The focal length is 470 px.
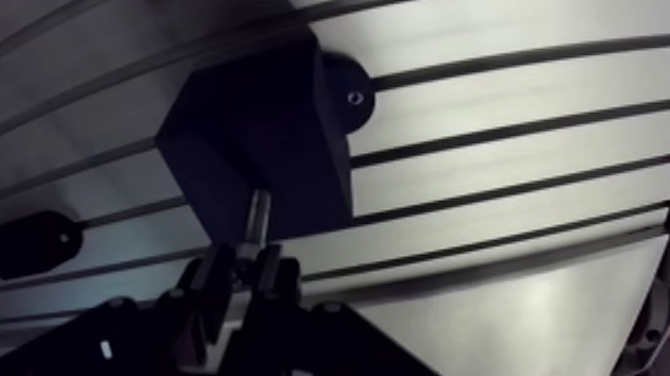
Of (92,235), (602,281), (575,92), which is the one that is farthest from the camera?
(602,281)

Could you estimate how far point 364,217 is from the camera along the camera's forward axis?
0.330m

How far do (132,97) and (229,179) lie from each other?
0.330 ft

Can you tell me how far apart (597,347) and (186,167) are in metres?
0.460

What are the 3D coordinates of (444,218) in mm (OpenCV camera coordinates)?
(78, 21, 327)

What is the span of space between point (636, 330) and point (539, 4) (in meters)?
0.394

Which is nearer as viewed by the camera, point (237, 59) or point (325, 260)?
point (237, 59)

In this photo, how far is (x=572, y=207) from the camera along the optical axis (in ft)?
1.055

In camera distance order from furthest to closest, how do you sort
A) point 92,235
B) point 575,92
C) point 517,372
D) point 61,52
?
point 517,372
point 92,235
point 575,92
point 61,52

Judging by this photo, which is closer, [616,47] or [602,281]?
[616,47]

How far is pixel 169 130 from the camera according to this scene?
200mm

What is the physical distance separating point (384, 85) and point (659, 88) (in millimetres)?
189

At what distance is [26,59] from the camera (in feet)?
0.771

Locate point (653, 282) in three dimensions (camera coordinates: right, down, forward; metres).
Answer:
(0.317, 0.088, 0.379)

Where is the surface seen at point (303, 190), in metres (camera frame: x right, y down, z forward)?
(-0.014, 0.001, 0.218)

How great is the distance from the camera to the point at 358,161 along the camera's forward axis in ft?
0.981

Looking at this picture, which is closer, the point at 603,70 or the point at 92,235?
the point at 603,70

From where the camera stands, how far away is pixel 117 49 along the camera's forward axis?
0.238m

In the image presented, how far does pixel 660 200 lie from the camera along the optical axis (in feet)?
1.042

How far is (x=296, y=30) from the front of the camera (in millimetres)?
238

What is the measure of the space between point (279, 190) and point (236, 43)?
8.8 centimetres

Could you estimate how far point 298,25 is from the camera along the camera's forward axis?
0.237 metres

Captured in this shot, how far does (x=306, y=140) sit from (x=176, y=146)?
0.058 meters
